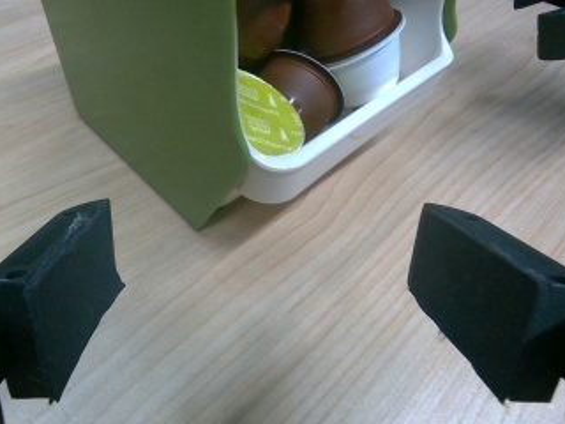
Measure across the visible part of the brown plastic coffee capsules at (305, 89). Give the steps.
Physical size ≈ 2.3 cm
Edges: (290, 100), (328, 74)
Apparent size = √((328 − 290)² + (100 − 74)²) = 46 px
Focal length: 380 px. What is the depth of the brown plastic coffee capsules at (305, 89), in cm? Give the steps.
Depth = focal length × physical size ÷ apparent size = 380 × 2.3 ÷ 46 = 19.0 cm
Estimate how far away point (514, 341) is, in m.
0.067
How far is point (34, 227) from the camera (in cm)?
18.4
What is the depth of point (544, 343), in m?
0.065
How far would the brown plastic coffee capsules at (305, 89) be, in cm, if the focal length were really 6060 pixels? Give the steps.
Depth = focal length × physical size ÷ apparent size = 6060 × 2.3 ÷ 46 = 303.0 cm
